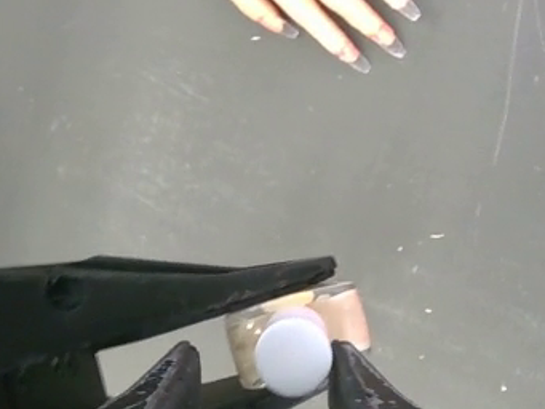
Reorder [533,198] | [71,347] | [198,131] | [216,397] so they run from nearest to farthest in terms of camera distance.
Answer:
[71,347], [216,397], [533,198], [198,131]

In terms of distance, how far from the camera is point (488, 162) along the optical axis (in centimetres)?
39.1

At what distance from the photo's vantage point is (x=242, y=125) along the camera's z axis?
1.428ft

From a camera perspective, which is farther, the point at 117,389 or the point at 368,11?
the point at 117,389

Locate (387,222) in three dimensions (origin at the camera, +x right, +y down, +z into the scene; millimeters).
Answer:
(75, 13, 409)

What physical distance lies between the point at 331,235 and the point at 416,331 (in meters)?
0.09

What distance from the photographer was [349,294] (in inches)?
6.61

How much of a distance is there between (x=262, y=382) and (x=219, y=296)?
24mm

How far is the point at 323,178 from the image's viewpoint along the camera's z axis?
0.42 metres

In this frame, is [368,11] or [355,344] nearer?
[355,344]

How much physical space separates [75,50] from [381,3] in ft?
0.72

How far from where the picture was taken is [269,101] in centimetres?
42.9

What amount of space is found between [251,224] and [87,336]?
0.31m

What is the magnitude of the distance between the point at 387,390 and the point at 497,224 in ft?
1.01

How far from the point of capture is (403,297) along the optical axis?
1.337 feet

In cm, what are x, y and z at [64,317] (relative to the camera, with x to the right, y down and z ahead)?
(-4.3, 2.4, 12.9)

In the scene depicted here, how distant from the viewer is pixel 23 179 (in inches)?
19.12

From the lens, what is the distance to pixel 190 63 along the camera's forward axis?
444 millimetres

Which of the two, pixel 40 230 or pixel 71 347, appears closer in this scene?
pixel 71 347

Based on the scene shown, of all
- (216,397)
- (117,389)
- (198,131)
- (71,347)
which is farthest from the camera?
(117,389)

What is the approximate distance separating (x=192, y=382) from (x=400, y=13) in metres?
0.33

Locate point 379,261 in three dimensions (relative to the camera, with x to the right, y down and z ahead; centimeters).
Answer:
(7.1, 3.8, 41.1)

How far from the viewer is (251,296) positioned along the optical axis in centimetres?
15.8
